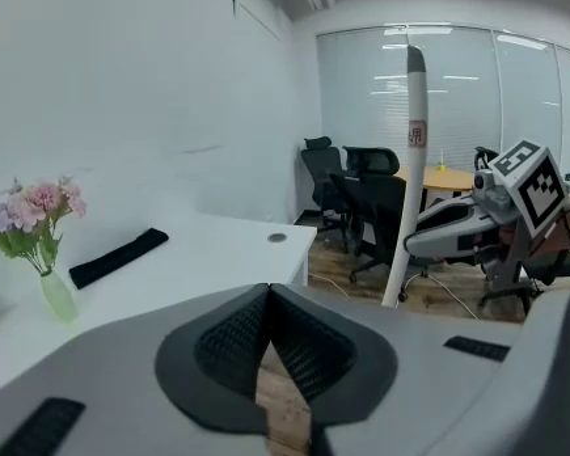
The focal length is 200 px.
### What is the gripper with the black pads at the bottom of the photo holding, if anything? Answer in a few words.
Nothing, it looks empty.

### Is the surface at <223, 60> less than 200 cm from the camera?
Yes

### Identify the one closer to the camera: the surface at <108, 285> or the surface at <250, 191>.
surface at <108, 285>

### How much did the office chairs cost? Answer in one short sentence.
The photo can't show what the chairs cost.

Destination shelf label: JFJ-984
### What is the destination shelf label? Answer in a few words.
JFJ-984

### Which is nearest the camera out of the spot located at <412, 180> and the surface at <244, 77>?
spot located at <412, 180>

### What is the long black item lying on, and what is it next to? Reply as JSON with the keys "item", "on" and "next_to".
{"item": "long black item", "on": "white table", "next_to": "vase of flowers"}

